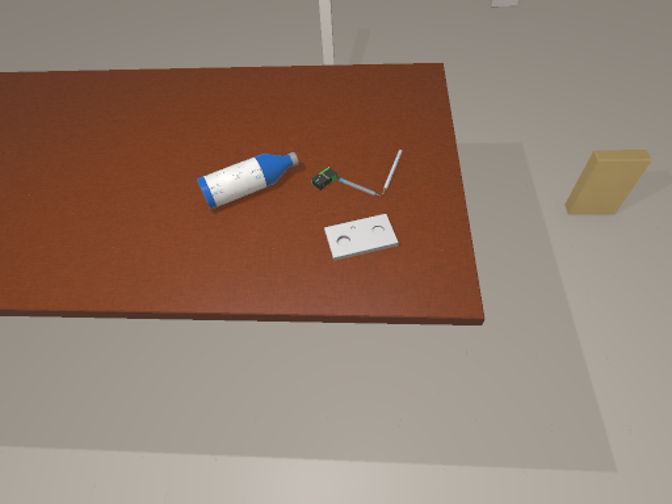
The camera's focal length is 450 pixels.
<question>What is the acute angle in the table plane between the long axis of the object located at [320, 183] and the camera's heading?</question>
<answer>52 deg</answer>
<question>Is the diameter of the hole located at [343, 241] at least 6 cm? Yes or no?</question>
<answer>No</answer>
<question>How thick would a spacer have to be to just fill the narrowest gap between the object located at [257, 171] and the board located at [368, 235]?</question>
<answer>16 cm</answer>
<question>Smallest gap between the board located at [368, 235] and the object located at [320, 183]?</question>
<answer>11 cm</answer>
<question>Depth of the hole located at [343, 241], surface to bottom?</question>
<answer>1 cm</answer>
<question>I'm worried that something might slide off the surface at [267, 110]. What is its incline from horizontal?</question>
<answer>0 deg</answer>
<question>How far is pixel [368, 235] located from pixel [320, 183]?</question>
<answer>17 cm</answer>
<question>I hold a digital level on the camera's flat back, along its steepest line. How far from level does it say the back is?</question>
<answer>36 deg</answer>
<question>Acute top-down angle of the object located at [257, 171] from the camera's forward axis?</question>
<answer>66 deg</answer>
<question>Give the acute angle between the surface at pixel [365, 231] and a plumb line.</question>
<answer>89 deg</answer>
